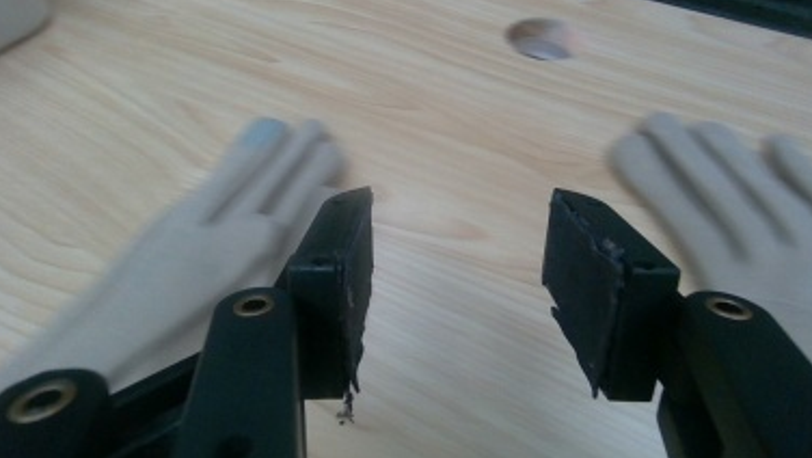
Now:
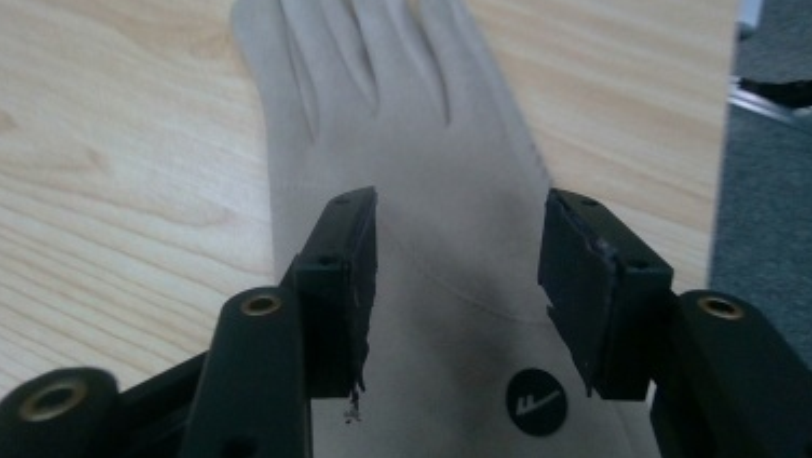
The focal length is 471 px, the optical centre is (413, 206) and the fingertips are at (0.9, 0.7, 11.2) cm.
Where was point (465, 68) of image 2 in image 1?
out of view
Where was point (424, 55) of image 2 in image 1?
[801, 200]
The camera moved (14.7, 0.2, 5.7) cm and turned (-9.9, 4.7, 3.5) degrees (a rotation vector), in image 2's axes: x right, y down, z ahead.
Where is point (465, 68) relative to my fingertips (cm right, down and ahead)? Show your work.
In image 1: out of view, so can't triangulate
Estimated depth ≈ 15.6 cm
Right of the camera = (x − centre x) × depth ÷ focal length = (465 − 413) × 15.6 ÷ 471 = 1.7 cm
Down from the camera = (y − centre y) × depth ÷ focal length = (68 − 206) × 15.6 ÷ 471 = -4.6 cm
Offset = (right, down, depth) − fingertips = (1.7, -4.6, 15.6) − (0.9, 0.7, 11.2) = (0.8, -5.3, 4.4) cm
Between the fingers? no
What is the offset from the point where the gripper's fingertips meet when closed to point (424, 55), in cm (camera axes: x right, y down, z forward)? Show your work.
In image 1: (801, 200)
Lens distortion: small
With the camera's turn undone = (801, 200) rotated by (9.9, -4.7, -3.5) degrees = (744, 99)
Parallax in x = 744 − 424 = 320 px
Pixels from centre = 744 − 413 = 331 px
Depth = (focal length × move right − pixels from centre × move ahead) ÷ parallax = (471 × 14.7 − 331 × 5.7) ÷ 320 = (6923.7 − 1886.7) ÷ 320 = 5037 ÷ 320 = 15.7 cm
Right of the camera = (x − centre x) × depth ÷ focal length = (424 − 413) × 15.7 ÷ 471 = 0.4 cm
Down from the camera = (y − centre y) × depth ÷ focal length = (55 − 206) × 15.7 ÷ 471 = -5.0 cm
Offset = (right, down, depth) − fingertips = (0.4, -5.0, 15.7) − (0.9, 0.7, 11.2) = (-0.5, -5.7, 4.5) cm
Between the fingers? no
